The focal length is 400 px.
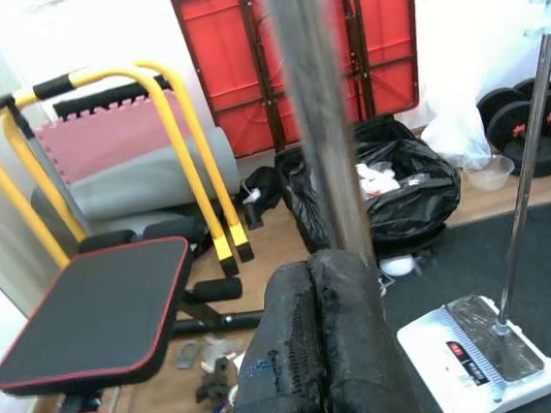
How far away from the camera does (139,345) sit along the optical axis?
0.594 metres

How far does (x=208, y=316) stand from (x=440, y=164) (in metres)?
0.803

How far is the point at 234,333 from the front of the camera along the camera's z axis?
1.128 metres

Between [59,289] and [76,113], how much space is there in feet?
3.014

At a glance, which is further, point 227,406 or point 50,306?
point 227,406

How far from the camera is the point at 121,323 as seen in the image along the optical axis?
2.122ft

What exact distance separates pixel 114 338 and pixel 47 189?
843 mm

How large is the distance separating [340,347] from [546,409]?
954mm

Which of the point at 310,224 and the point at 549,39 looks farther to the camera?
the point at 310,224

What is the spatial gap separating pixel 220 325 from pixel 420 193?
684 mm

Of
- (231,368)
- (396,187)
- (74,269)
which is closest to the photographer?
(74,269)

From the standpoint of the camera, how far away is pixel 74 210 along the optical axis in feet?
3.830

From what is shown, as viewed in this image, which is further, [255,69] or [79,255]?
[255,69]

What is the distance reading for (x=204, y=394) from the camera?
3.105 ft

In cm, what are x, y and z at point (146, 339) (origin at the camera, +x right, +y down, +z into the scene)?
(-19.3, 20.1, 60.1)

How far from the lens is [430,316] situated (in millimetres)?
977

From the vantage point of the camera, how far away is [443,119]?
60.35 inches

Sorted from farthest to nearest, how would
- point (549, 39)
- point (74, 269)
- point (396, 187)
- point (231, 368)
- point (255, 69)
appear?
1. point (255, 69)
2. point (396, 187)
3. point (231, 368)
4. point (74, 269)
5. point (549, 39)

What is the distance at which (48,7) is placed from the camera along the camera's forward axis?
4.439 ft

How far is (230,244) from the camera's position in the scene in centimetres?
146.5

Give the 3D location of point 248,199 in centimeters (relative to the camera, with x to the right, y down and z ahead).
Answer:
(-10.5, -3.1, 160.1)

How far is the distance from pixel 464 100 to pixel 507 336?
0.970m

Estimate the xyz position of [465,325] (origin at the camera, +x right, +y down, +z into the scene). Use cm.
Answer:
(43.2, 27.0, 87.9)
